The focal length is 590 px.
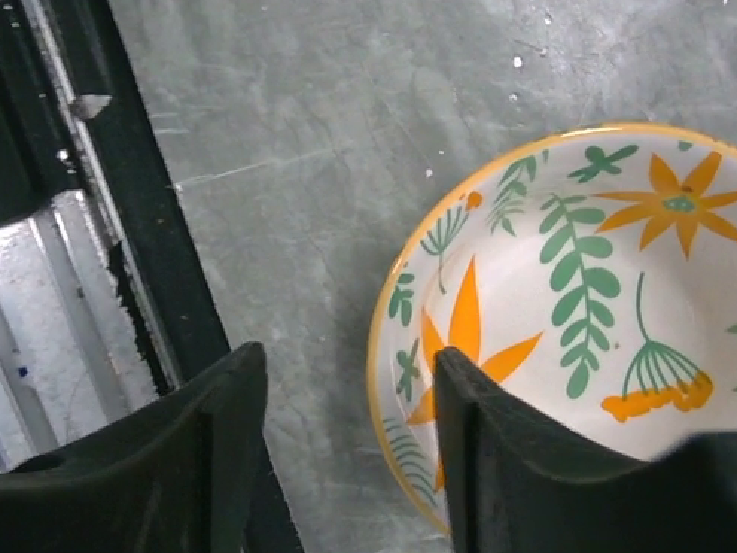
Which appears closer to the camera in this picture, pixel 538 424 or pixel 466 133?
pixel 538 424

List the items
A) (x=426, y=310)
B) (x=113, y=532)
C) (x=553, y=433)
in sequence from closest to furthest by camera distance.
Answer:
(x=113, y=532) < (x=553, y=433) < (x=426, y=310)

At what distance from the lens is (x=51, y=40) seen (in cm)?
18.6

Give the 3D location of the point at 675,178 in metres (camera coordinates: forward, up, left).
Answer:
(0.149, 0.025, -0.078)

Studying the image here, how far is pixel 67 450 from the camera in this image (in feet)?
0.271

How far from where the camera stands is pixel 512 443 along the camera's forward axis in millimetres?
81

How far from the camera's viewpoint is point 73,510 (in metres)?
0.054

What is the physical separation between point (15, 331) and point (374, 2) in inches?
6.30

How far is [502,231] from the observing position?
0.179 metres

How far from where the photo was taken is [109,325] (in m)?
0.197

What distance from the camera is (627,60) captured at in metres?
0.187

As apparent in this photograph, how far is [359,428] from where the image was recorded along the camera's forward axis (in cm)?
20.5

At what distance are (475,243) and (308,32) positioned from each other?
0.277 feet

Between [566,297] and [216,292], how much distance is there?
0.377 ft

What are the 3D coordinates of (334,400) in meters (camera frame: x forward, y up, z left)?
(0.203, -0.043, 0.012)

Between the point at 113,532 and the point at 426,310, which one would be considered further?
the point at 426,310

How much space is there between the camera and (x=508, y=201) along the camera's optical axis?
157mm

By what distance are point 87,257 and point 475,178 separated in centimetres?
13.2

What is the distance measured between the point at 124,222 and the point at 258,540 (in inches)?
4.83

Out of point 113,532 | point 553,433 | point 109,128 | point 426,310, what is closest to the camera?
point 113,532

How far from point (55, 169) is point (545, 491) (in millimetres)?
186

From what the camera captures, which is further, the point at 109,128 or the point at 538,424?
the point at 109,128

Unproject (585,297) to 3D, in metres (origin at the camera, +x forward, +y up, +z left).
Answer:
(0.188, -0.007, -0.070)
